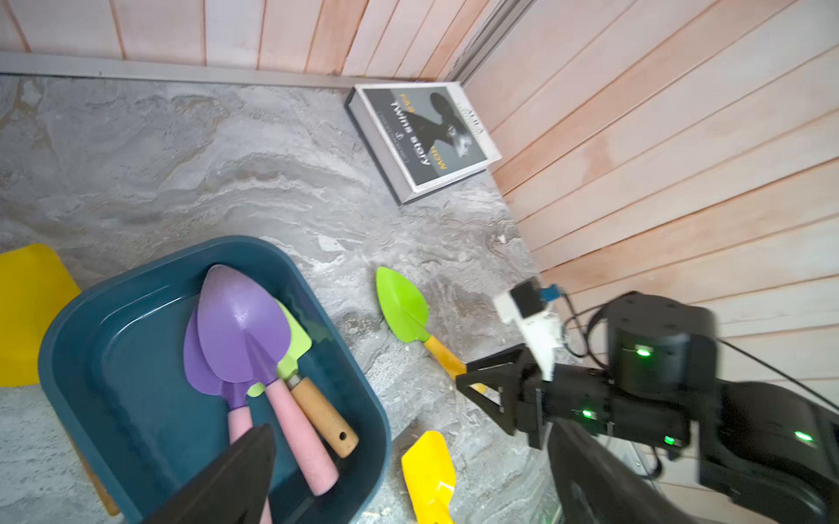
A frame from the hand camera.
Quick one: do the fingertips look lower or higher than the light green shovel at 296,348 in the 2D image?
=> lower
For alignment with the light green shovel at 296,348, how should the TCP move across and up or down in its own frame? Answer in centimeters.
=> 12 cm to the left; 12 cm down
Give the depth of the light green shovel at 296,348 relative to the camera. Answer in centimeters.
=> 30 cm
